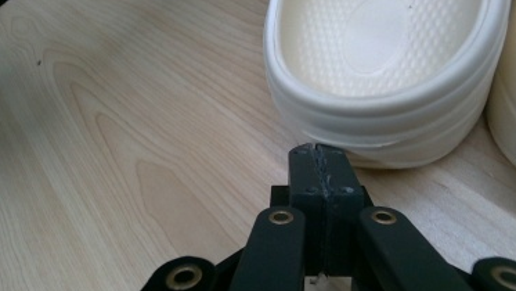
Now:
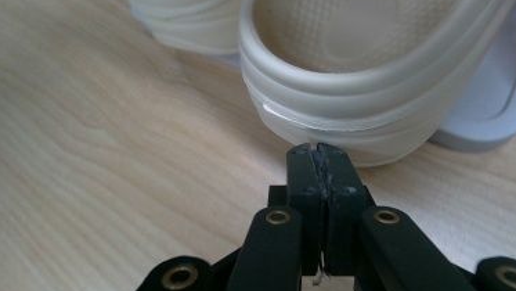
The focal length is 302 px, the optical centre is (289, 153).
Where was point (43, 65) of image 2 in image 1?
out of view
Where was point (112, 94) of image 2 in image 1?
out of view
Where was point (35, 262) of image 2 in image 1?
[229, 108]
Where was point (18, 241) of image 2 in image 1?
[210, 93]
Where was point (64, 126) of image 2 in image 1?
[245, 7]
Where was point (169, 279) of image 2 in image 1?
on the gripper
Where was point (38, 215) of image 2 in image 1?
[227, 73]
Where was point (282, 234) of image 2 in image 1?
on the gripper
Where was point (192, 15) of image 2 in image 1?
out of view
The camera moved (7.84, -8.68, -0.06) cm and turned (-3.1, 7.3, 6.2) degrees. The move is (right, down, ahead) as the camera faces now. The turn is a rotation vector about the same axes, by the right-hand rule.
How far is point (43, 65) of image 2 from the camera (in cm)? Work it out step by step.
In image 1: out of view, so can't triangulate
Estimated depth ≈ 21.7 cm
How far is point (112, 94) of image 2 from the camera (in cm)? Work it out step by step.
In image 1: out of view, so can't triangulate
Estimated depth ≈ 19.2 cm
